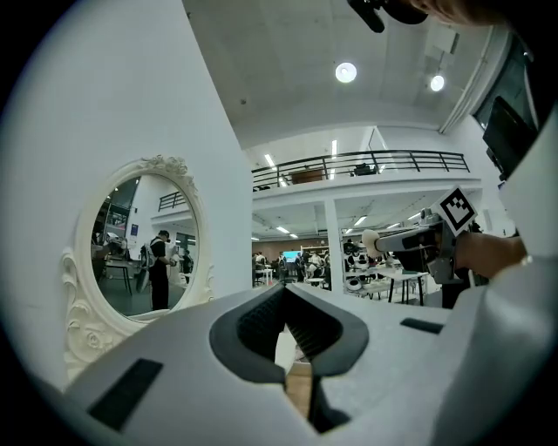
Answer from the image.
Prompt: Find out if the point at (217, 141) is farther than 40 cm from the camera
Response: yes

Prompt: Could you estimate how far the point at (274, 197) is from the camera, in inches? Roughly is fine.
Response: Close to 128 in.

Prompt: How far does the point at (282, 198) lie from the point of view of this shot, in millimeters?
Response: It's 3176 mm away.

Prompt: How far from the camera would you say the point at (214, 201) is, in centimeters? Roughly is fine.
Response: 72 cm from the camera.

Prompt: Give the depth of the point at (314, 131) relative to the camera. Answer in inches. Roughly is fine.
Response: 145 in or so.

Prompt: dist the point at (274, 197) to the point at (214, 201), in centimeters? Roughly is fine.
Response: They're about 257 cm apart.

